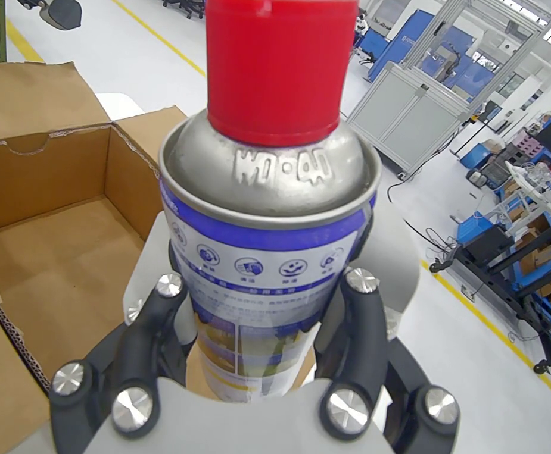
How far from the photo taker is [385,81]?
9.971 ft

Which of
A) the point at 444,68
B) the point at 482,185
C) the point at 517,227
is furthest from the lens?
the point at 482,185

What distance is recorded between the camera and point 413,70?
9.809 feet

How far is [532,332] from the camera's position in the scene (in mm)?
2349

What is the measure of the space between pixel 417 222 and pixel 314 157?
2899mm

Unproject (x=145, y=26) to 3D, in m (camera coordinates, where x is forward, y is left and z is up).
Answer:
(2.700, 1.348, 2.073)

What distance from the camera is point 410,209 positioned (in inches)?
110.22

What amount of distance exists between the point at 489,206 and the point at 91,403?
5.231 metres

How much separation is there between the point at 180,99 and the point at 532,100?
6.253 m

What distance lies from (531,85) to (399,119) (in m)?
3.977

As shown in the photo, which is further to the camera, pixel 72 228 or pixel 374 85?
pixel 374 85

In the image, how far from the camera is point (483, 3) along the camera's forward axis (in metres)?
2.581

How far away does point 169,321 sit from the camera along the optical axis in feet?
0.258

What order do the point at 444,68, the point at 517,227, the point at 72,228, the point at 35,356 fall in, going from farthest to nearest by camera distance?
the point at 444,68 → the point at 517,227 → the point at 72,228 → the point at 35,356

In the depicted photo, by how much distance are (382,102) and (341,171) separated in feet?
11.535

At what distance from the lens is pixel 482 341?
6.389 feet

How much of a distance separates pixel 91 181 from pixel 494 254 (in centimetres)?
260.6

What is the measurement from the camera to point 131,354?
0.068 meters

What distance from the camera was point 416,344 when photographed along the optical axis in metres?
1.613

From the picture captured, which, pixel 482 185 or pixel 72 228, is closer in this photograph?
pixel 72 228

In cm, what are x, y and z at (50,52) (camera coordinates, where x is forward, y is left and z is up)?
(167.6, 151.1, 117.3)

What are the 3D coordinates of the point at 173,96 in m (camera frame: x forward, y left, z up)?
(2.065, 0.786, 0.987)

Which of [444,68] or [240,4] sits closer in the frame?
[240,4]
